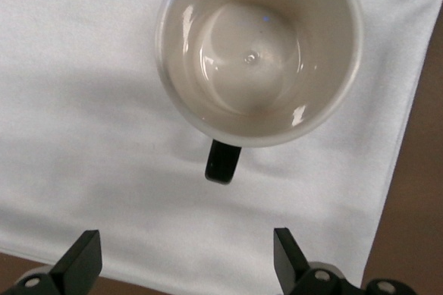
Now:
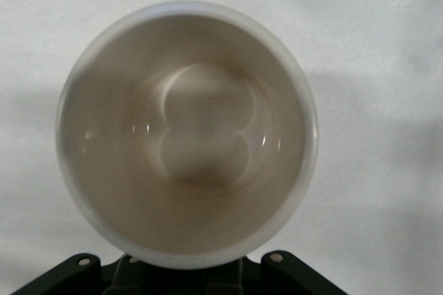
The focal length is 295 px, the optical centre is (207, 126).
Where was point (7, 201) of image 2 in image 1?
out of view
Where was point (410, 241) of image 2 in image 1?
[348, 187]
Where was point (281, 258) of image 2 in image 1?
on the gripper
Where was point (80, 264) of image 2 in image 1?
on the gripper
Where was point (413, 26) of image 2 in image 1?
out of view
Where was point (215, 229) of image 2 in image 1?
moved
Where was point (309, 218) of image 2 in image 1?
[257, 161]
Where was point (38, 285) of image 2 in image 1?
on the gripper
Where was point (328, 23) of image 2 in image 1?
out of view
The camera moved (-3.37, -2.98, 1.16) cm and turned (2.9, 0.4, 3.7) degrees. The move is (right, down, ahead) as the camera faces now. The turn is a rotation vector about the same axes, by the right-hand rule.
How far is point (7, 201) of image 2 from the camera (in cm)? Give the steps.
Same point in image 1: out of view, so can't triangulate
Depth ≈ 22.7 cm
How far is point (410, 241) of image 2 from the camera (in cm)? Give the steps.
Same point in image 1: (348, 187)
Lens distortion: small
With the camera's turn undone = (348, 187) rotated by (-2.9, -0.4, -3.7) degrees = (351, 193)
Shift in x = 351 − 410 = -59 px
Pixels from centre = 351 − 207 = 144 px
Depth = (focal length × move right − pixels from centre × move ahead) / shift = (295 × (-3.37) − 144 × 1.16) / (-59) = (-994.15 − 167.04) / (-59) = -1161.19 / (-59) = 19.7 cm
